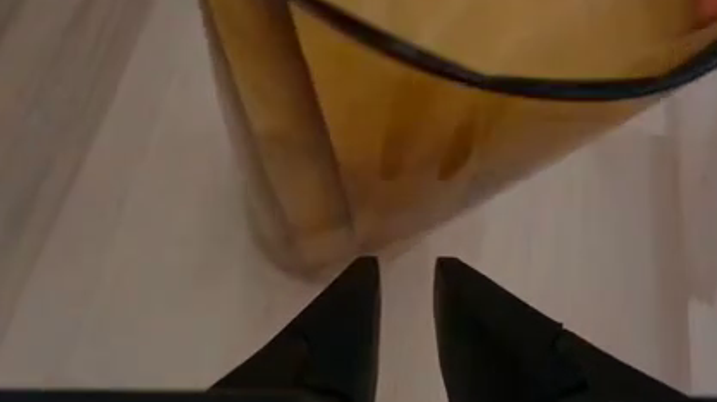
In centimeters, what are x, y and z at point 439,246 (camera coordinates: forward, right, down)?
(22.2, 3.2, 1.8)

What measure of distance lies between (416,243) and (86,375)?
0.410 feet

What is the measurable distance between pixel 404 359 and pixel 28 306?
0.13m

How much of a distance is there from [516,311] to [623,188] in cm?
19.8

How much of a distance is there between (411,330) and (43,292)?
129mm

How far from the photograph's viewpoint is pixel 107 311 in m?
0.19

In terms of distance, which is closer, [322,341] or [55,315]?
[322,341]

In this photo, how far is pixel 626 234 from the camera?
24.3 centimetres

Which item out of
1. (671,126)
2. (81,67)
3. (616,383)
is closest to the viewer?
(616,383)

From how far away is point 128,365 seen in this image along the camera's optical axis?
0.18 meters

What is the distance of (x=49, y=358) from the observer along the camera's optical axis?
0.18 metres

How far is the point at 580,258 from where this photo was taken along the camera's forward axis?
0.23 meters

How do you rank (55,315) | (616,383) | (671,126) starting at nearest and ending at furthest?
(616,383) < (55,315) < (671,126)

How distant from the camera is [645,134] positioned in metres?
0.27

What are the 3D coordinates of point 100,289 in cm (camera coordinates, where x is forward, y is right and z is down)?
(19.2, -8.9, 3.0)

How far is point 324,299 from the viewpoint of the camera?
8.5cm

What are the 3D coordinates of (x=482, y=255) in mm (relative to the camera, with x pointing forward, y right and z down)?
(225, 50, 22)

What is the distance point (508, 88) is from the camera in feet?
0.22

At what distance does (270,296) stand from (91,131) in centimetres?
9.3

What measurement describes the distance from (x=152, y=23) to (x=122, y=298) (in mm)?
116

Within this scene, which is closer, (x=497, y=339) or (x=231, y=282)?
(x=497, y=339)

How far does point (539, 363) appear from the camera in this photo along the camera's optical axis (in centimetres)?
6.5

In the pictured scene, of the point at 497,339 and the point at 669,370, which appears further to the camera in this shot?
the point at 669,370
